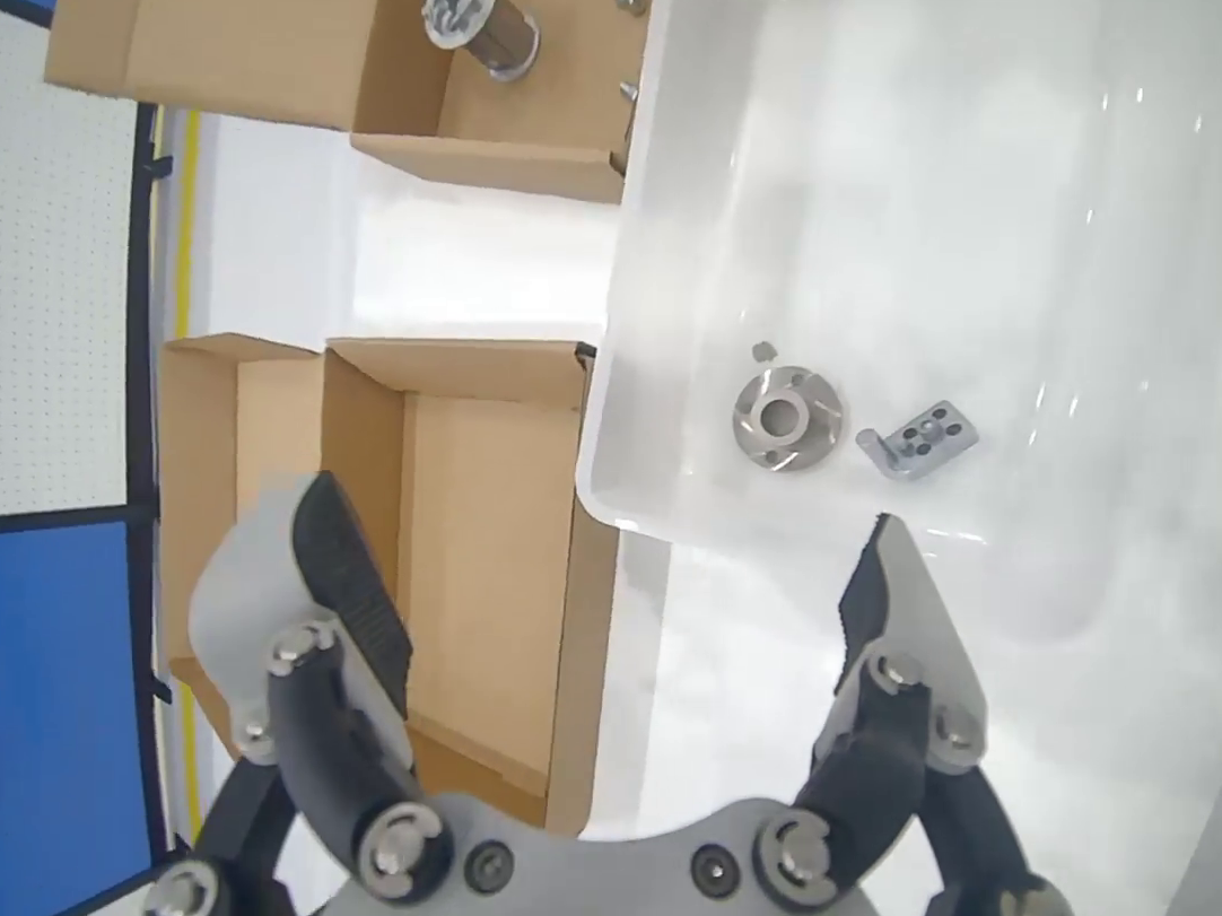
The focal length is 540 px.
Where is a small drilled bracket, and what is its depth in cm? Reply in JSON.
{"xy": [942, 434], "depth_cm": 23.7}
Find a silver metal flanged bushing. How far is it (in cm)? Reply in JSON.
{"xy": [787, 409], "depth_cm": 27.1}
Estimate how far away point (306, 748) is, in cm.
7.2
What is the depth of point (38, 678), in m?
1.36
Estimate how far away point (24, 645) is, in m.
1.33
